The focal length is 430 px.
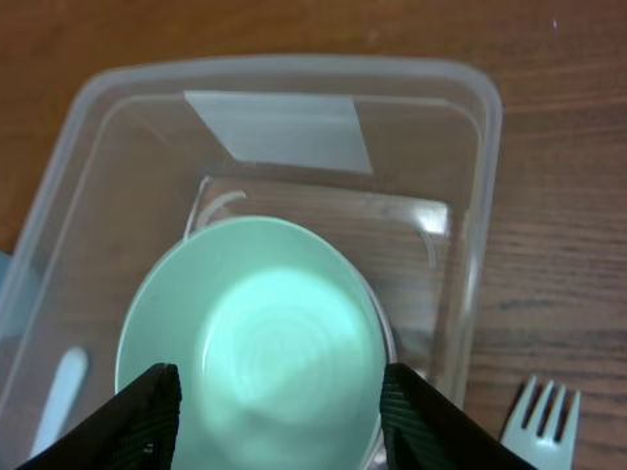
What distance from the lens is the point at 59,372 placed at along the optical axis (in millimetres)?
265

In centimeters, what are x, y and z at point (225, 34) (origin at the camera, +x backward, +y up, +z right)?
(-31.4, 15.2, -6.7)

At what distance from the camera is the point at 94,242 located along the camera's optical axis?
8.13 inches

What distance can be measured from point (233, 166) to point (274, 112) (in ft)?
0.258

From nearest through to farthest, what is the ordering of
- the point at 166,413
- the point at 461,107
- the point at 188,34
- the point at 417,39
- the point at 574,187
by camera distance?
the point at 166,413 < the point at 461,107 < the point at 574,187 < the point at 417,39 < the point at 188,34

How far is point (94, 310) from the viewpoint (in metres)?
0.278

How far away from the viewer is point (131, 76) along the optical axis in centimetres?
18.4

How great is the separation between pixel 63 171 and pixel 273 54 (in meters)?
0.169

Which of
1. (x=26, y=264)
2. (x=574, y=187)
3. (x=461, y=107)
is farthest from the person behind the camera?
(x=574, y=187)

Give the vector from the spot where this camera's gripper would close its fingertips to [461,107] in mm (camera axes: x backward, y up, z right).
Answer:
(-47, 76, 57)

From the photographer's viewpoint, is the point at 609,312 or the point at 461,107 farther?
the point at 609,312

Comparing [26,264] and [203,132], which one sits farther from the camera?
[203,132]

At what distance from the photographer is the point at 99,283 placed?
0.214 m

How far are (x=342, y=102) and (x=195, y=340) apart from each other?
0.138 m

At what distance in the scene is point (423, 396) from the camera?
7.7 cm

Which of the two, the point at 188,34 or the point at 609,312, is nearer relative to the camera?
the point at 609,312

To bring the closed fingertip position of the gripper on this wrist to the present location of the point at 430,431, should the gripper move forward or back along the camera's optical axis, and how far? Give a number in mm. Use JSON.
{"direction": "back", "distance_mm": 27}

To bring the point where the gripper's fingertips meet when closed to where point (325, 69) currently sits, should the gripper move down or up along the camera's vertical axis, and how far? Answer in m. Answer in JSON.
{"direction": "up", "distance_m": 0.094}

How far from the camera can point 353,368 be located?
19.6 centimetres

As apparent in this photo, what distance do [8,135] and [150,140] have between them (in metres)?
0.246

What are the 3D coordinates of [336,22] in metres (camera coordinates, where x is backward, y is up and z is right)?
(-0.285, 0.142, 0.015)

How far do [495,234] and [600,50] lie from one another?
0.110m

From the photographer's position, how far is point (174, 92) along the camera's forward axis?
0.612 feet

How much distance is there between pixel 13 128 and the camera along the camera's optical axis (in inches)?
14.45

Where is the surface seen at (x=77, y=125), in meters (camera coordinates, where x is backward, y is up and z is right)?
(-0.191, 0.052, -0.112)

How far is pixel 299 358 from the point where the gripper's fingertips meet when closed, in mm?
117

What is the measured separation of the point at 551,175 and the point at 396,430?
0.178m
